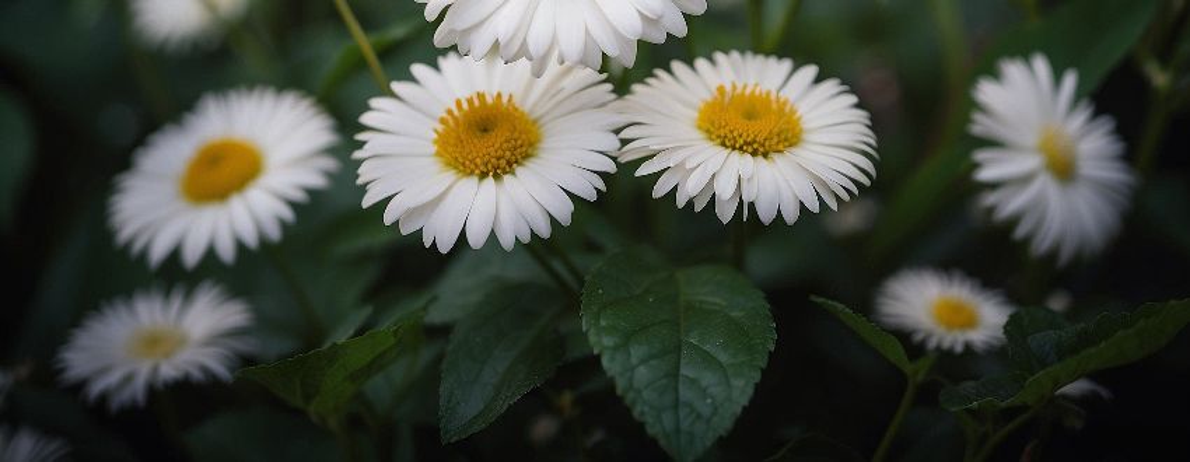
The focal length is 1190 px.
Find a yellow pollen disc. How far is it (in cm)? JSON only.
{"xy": [751, 121], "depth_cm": 18.0}
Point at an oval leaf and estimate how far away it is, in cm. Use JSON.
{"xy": [499, 357], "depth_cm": 18.4}
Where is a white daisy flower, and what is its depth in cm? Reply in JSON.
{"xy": [487, 150], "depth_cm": 17.7}
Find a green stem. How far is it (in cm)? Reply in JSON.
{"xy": [298, 296], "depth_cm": 23.3}
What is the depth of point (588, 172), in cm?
17.3
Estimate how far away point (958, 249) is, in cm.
27.5
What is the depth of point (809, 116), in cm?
18.7
